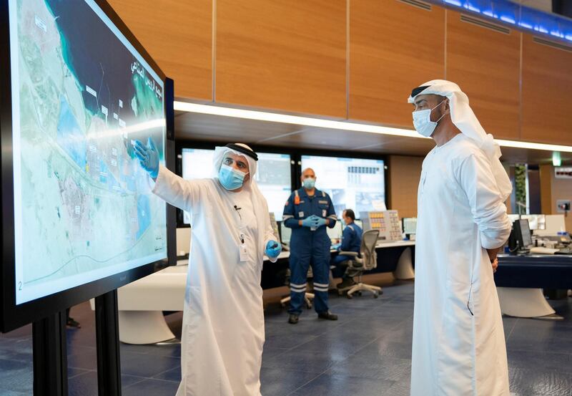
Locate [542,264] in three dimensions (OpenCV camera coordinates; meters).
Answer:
(2.63, 0.68, 5.05)

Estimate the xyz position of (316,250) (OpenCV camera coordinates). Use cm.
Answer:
(33, 58, 537)

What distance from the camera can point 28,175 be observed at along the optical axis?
0.97m

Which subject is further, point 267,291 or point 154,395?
point 267,291

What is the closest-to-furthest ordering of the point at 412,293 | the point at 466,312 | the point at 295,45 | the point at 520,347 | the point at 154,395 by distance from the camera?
the point at 466,312 < the point at 154,395 < the point at 520,347 < the point at 295,45 < the point at 412,293

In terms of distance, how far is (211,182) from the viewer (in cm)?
282

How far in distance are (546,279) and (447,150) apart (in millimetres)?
3517

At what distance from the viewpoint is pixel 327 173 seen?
26.4 ft

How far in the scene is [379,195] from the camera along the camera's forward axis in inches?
342

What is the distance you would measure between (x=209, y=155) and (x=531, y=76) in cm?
515

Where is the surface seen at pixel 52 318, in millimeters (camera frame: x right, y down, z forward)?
(-598, 307, 1258)

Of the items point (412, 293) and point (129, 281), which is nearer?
point (129, 281)

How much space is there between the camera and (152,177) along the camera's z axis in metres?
2.00

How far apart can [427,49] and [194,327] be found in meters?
5.24

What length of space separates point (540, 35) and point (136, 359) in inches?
298

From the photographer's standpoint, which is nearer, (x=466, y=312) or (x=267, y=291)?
(x=466, y=312)

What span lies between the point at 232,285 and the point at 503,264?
3727 millimetres

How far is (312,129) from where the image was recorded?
606 cm

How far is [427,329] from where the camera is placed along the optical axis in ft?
7.30

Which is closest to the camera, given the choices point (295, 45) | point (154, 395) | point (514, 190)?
point (154, 395)

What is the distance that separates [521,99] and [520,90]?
14 centimetres

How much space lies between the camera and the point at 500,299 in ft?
18.3

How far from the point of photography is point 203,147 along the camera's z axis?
22.1ft
